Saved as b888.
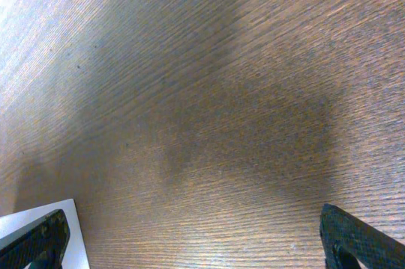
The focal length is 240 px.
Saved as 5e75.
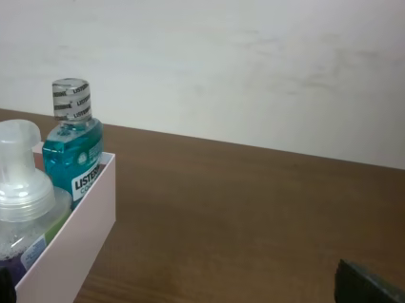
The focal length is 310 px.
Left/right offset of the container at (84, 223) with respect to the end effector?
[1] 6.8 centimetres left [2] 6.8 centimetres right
[1] 6.8 centimetres left
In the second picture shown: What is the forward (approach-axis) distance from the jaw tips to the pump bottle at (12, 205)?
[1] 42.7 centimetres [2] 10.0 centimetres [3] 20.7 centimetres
[2] 10.0 centimetres
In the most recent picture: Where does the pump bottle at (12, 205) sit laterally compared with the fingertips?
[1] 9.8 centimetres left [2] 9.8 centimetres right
[1] 9.8 centimetres left
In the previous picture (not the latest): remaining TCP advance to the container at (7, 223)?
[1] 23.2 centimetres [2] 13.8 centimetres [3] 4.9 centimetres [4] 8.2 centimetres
[4] 8.2 centimetres
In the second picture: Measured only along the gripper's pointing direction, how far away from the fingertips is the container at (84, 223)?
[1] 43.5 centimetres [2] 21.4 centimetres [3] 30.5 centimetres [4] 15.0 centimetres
[4] 15.0 centimetres
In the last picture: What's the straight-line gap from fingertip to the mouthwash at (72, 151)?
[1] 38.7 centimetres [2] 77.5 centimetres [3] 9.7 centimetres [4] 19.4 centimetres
[4] 19.4 centimetres
